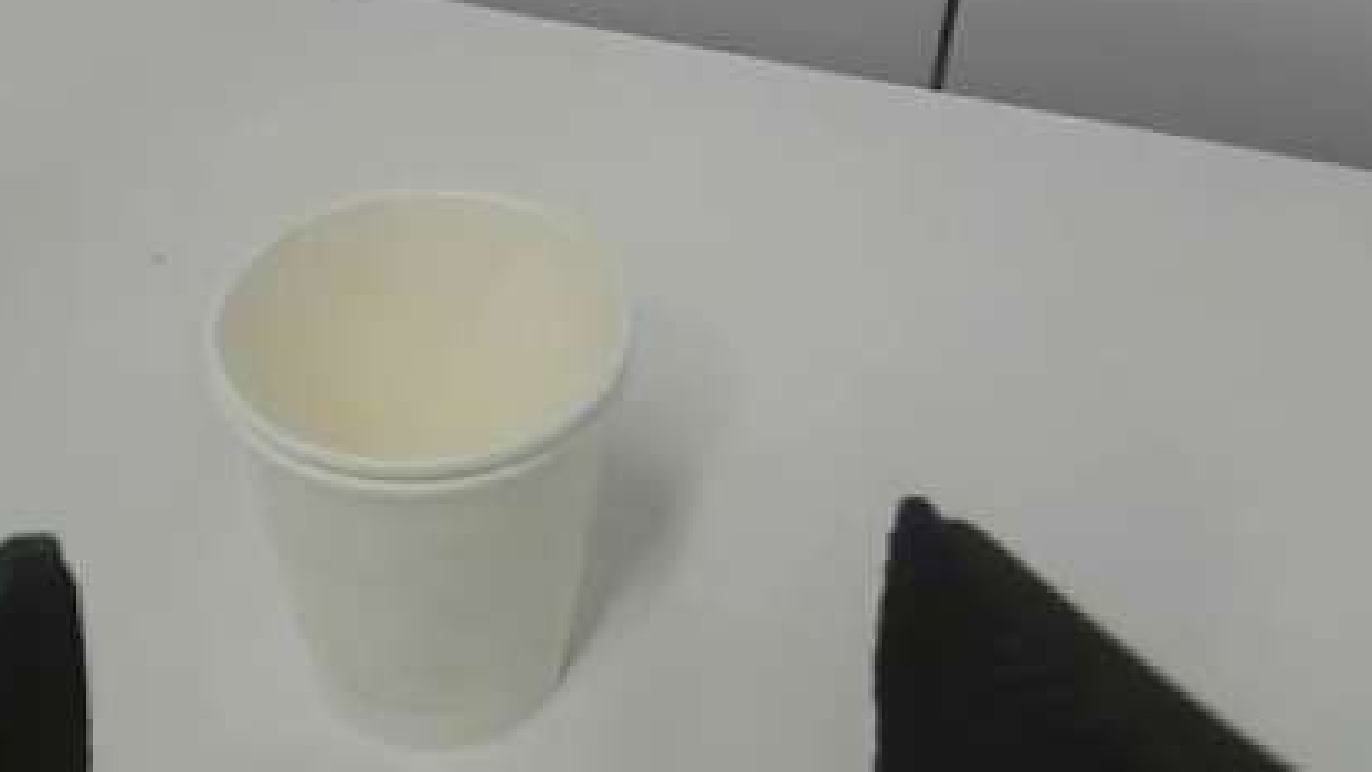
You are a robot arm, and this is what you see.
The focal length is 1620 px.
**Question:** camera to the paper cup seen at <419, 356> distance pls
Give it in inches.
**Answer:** 12.5 in

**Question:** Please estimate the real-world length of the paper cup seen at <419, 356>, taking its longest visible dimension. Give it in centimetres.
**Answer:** 10.0 cm

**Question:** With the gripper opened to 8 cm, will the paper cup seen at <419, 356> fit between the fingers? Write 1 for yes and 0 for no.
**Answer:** 1

